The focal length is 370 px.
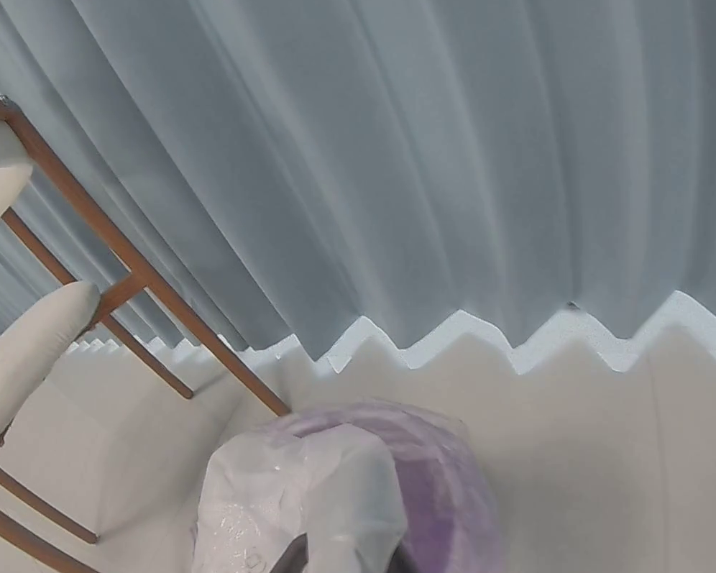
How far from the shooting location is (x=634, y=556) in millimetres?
298

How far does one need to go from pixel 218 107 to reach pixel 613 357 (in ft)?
2.359

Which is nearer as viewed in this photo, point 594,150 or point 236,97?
point 594,150

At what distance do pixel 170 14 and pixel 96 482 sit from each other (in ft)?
3.503

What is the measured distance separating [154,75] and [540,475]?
77.0cm

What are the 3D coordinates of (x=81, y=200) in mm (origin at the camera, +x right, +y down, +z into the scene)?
(-351, -121, 410)

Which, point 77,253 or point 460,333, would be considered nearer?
point 460,333

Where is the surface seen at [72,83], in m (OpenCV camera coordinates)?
(-0.473, -0.361, 0.500)

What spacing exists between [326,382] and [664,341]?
2.037ft

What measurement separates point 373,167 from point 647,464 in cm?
54.0

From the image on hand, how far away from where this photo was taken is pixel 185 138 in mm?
511

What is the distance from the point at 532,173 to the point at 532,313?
21.8 centimetres

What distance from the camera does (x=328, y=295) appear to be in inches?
28.17

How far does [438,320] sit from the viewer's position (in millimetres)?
674

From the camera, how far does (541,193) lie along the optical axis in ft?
1.471

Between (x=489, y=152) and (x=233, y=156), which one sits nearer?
(x=489, y=152)

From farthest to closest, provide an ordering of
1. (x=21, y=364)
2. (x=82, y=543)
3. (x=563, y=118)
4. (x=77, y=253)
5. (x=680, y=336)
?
(x=77, y=253)
(x=82, y=543)
(x=680, y=336)
(x=563, y=118)
(x=21, y=364)

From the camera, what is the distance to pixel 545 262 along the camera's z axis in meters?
0.506

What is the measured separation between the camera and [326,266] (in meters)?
0.698

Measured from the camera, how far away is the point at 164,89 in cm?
47.6

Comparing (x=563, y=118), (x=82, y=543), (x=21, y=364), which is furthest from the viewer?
(x=82, y=543)

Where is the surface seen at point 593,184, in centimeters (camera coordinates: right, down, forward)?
(28.8, -13.2, 41.5)

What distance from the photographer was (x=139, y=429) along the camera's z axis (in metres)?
0.873
